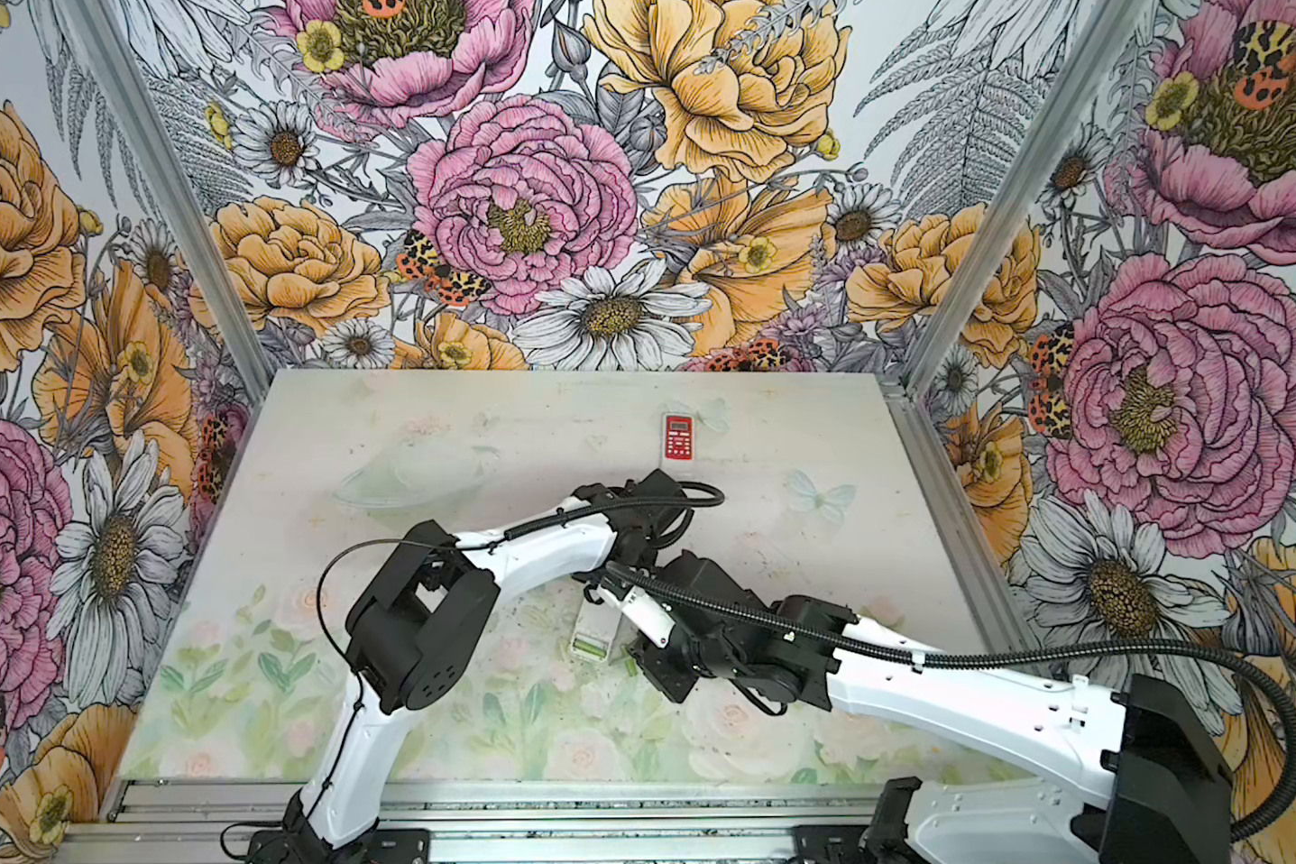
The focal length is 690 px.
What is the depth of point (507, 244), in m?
1.064
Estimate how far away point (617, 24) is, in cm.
83.9
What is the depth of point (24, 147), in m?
0.719
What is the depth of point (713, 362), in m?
1.255
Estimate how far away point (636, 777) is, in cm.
81.6
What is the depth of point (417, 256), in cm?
108.1
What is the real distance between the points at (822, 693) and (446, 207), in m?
0.818
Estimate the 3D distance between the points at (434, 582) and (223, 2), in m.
0.739
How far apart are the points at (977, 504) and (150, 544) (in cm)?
125.2
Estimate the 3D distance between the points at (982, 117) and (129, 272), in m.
1.155
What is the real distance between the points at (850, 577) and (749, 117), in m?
0.660
